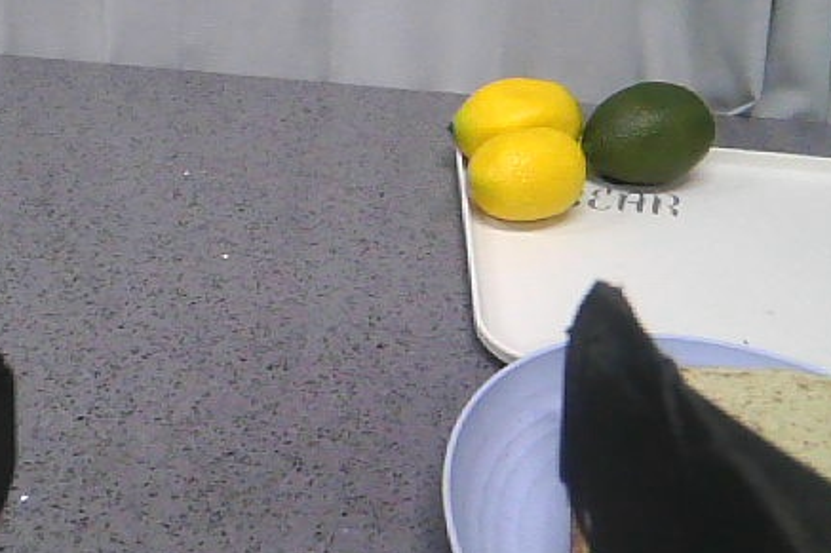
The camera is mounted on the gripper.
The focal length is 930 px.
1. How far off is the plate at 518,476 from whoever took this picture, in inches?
14.9 inches or so.
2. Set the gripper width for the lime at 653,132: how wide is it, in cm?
Around 8.0 centimetres across.
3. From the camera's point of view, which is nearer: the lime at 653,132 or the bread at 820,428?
The bread, by the look of it.
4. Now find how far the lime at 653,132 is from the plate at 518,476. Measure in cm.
~29.1 centimetres
